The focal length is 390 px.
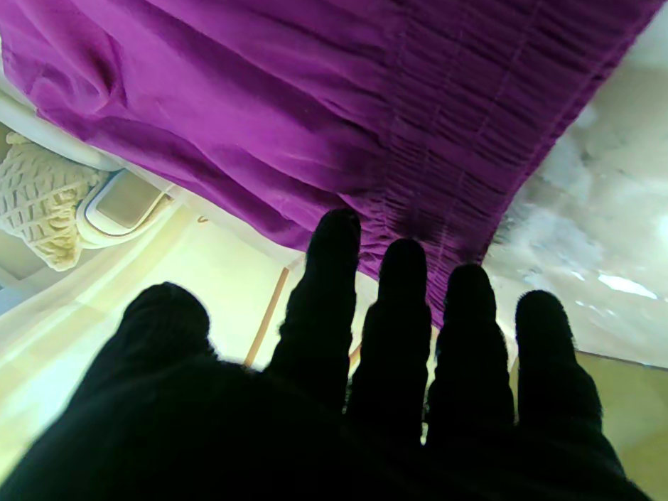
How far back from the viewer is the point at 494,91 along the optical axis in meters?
0.081

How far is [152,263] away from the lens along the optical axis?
2.166 ft

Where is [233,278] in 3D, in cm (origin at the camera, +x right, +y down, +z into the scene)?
(-15.6, 4.4, 62.9)

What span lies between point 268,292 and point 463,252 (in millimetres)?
516

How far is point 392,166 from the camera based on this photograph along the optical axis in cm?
11.8

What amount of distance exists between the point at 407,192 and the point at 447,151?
24 millimetres

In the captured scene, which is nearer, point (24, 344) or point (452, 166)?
point (452, 166)

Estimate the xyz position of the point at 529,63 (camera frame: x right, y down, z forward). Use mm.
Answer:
(38, -36, 72)

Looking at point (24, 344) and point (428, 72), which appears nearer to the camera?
point (428, 72)

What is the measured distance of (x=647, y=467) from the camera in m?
0.144

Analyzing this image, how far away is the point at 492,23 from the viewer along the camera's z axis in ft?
0.233

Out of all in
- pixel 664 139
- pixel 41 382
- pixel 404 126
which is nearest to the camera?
pixel 664 139

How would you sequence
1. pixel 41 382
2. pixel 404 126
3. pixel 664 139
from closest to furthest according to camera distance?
pixel 664 139, pixel 404 126, pixel 41 382

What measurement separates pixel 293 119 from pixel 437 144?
53 mm

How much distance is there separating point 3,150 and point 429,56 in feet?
2.805

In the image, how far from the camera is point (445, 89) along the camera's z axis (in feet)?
0.288

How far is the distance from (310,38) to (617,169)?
84 mm

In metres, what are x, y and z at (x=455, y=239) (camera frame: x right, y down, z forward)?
(0.040, -0.004, 0.124)

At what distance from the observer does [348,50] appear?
0.313 feet

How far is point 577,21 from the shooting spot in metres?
0.062

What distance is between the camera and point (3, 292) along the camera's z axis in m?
0.591

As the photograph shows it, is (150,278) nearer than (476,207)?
No

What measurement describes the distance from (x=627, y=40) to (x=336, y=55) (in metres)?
0.064
